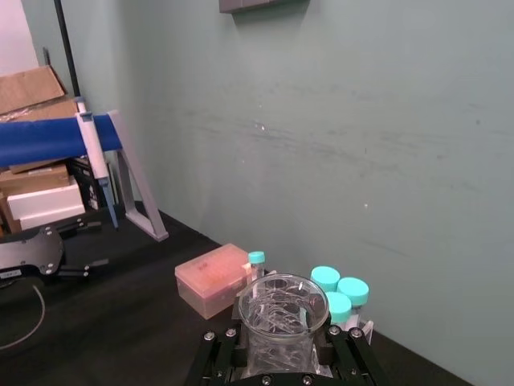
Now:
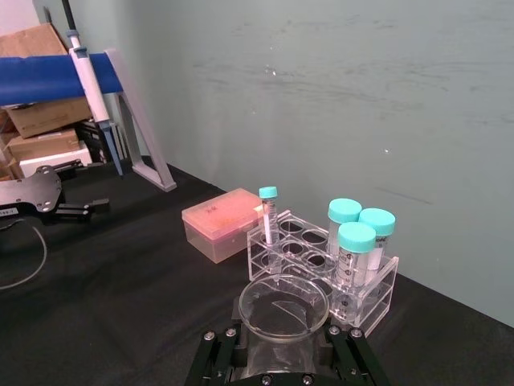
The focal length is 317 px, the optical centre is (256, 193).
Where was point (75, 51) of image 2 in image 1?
[81, 115]
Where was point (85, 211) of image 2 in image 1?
[85, 273]
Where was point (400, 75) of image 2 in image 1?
[376, 140]
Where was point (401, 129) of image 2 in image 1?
[378, 187]
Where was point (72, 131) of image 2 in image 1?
[63, 167]
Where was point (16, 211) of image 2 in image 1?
[20, 273]
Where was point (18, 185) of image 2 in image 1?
[23, 247]
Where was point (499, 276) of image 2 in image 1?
[471, 326]
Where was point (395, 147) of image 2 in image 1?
[374, 202]
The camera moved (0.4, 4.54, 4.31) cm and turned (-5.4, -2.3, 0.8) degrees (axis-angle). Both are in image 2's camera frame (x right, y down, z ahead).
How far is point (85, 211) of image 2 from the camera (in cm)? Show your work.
Match in image 1: (85, 273)
Lens distortion: small
With the camera's turn undone = (85, 273) rotated by (5.4, 2.3, -0.8) degrees = (105, 243)
Shift in y = 243 - 211 = 32 px
Pixels from centre = 243 - 193 = 50 px
Depth = (focal length * move down - pixels from centre * move ahead) / shift = (317 * 4.54 - 50 * 4.31) / 32 = (1439.18 - 215.5) / 32 = 1223.68 / 32 = 38.2 cm
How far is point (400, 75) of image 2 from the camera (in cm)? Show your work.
Match in image 1: (376, 140)
Lens distortion: small
With the camera's turn undone = (376, 140) rotated by (5.4, 2.3, -0.8) degrees = (393, 106)
Shift in y = 106 - 75 = 31 px
Pixels from centre = 106 - 193 = -87 px
Depth = (focal length * move down - pixels from centre * move ahead) / shift = (317 * 4.54 - (-87) * 4.31) / 31 = (1439.18 - (-374.97)) / 31 = 1814.15 / 31 = 58.5 cm
